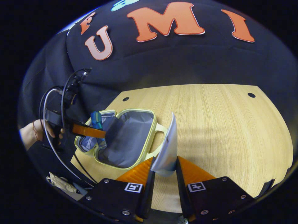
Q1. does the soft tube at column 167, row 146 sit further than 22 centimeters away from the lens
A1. no

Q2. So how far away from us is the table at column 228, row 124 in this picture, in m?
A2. 0.312

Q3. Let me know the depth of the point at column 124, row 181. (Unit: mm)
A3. 74

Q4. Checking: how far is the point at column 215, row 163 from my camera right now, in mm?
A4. 226

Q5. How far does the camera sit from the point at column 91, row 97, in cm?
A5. 86.9

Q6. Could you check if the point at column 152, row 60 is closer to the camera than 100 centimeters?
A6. yes

